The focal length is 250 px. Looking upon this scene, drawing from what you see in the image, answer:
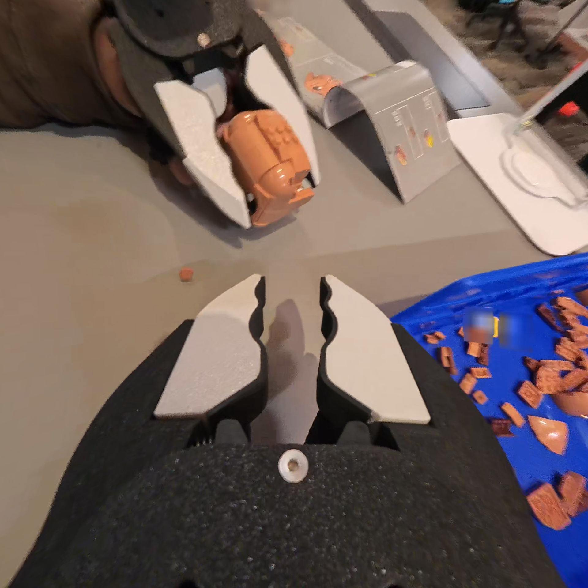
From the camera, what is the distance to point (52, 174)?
0.207 meters

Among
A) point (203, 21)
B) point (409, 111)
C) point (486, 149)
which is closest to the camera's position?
point (203, 21)

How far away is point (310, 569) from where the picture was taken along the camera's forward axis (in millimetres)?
38

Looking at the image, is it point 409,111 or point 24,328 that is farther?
point 409,111

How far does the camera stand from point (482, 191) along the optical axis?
30.8cm

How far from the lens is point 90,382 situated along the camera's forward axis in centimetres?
16.0

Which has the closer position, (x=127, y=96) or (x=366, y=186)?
(x=127, y=96)

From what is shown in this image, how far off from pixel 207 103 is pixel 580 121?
381.3cm

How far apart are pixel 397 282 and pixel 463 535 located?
21.1cm

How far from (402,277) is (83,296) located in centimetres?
26.3

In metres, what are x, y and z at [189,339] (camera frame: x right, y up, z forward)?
(-0.036, -0.016, 0.084)

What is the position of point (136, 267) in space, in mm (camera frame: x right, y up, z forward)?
(-123, 20, 192)

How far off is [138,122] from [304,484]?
29.3 centimetres

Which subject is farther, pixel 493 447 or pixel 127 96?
pixel 127 96

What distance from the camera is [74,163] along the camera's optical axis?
0.215m

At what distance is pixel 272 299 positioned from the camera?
0.204 metres

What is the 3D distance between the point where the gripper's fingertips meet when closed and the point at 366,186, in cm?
18.8

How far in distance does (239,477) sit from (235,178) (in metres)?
0.174

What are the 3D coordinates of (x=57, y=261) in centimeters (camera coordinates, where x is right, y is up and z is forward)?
(-17.5, 2.4, 18.3)

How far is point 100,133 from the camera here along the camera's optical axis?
231 millimetres

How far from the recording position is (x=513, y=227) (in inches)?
11.59

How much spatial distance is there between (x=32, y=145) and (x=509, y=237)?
0.487 m

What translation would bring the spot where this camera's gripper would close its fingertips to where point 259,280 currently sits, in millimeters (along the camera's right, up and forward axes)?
(-16, -2, -26)

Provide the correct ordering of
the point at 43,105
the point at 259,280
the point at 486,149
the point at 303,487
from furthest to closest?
the point at 486,149 → the point at 43,105 → the point at 259,280 → the point at 303,487

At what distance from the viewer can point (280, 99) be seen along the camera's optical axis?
0.559 feet

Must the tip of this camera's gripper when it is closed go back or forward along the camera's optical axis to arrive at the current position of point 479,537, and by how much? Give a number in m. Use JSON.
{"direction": "back", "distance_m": 0.103}

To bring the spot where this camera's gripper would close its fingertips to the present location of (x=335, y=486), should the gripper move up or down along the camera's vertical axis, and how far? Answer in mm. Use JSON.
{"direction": "down", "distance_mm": 45}
